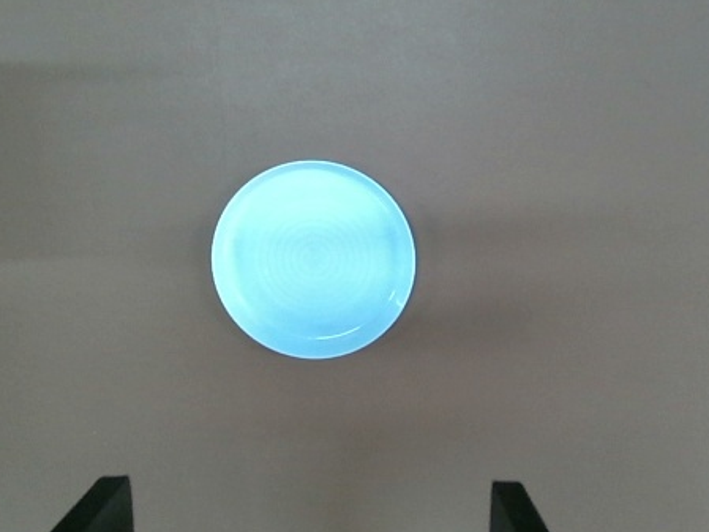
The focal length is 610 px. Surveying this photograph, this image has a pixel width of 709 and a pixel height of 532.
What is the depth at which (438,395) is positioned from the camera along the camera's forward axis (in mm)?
602

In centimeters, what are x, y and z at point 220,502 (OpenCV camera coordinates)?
(-14.0, 24.8, 63.5)

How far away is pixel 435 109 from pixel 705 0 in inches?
9.53

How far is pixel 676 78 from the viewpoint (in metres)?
0.526

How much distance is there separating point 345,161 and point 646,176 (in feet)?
0.891

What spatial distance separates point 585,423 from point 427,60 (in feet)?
1.256

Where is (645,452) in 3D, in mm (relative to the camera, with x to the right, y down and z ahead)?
(295, 189, 612)

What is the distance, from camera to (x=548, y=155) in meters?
0.544

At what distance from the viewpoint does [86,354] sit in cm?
59.9

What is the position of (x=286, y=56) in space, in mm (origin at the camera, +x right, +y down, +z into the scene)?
(-59, -181, 529)

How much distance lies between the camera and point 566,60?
52.5 cm

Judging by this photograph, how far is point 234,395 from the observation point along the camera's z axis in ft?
1.988

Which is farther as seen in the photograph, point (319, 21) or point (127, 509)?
point (319, 21)

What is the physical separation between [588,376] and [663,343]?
0.078m

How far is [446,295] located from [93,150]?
348mm

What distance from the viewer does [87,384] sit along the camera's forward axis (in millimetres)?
606

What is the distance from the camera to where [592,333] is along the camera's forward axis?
0.583 metres

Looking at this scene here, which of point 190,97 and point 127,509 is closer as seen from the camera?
point 127,509

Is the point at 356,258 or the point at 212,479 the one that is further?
the point at 212,479

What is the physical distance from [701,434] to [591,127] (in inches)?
13.08

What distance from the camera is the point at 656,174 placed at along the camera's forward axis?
0.546 metres

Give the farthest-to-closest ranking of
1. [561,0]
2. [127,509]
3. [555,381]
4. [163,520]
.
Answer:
[163,520]
[555,381]
[561,0]
[127,509]

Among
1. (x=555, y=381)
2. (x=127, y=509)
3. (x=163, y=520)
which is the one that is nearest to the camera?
(x=127, y=509)
